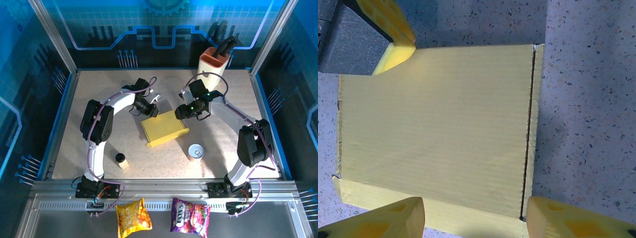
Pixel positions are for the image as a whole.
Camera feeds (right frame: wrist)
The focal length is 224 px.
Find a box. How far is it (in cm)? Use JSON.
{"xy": [437, 117], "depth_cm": 18.9}
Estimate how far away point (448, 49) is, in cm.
18.5
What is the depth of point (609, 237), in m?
0.060
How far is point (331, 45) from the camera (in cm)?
14.4
